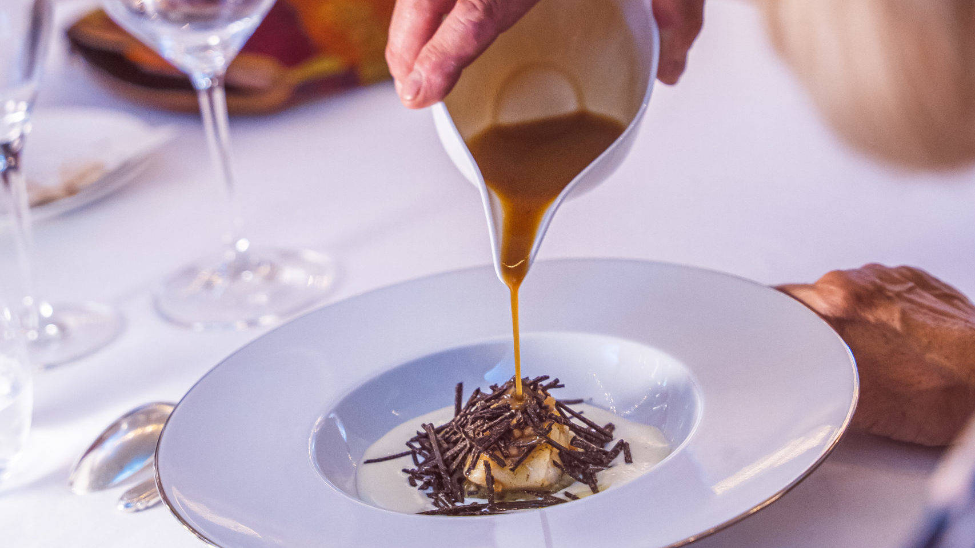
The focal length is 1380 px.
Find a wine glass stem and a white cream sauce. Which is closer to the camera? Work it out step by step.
Wine glass stem: pixel (222, 152), depth ≈ 65.8 cm
White cream sauce: pixel (414, 500), depth ≈ 46.4 cm
Comparison: 46.4 < 65.8
Answer: white cream sauce
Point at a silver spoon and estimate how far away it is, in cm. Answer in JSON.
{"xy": [121, 450], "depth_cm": 49.1}
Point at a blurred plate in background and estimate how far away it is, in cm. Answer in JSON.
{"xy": [85, 155], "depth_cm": 72.2}
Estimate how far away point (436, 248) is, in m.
0.640
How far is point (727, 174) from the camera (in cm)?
69.1
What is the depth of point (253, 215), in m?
0.719
